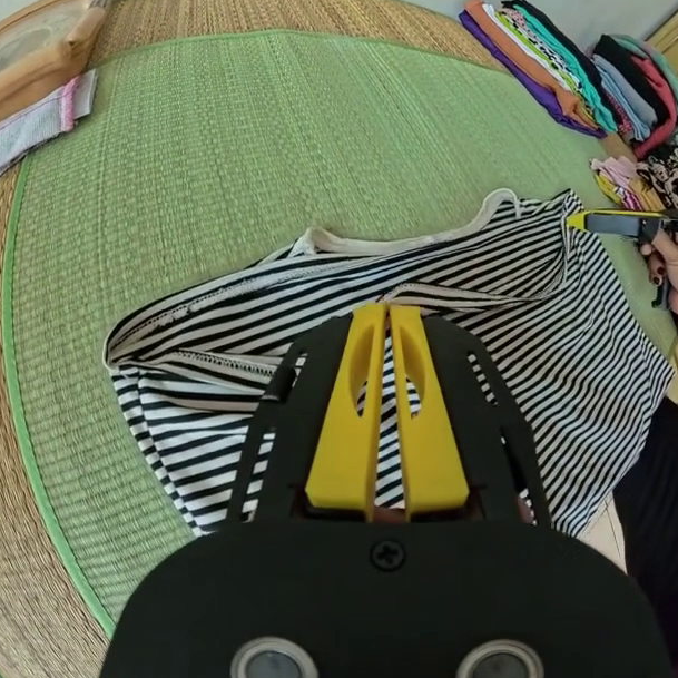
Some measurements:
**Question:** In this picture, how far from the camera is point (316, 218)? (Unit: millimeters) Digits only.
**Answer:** 377

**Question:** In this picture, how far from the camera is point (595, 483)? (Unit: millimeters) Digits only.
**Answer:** 342

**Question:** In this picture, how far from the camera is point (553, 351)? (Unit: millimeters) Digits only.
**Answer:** 396

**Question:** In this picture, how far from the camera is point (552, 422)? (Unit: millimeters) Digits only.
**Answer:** 359

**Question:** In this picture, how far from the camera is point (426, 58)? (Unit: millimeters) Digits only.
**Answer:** 579

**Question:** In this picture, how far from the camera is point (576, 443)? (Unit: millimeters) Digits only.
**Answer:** 359

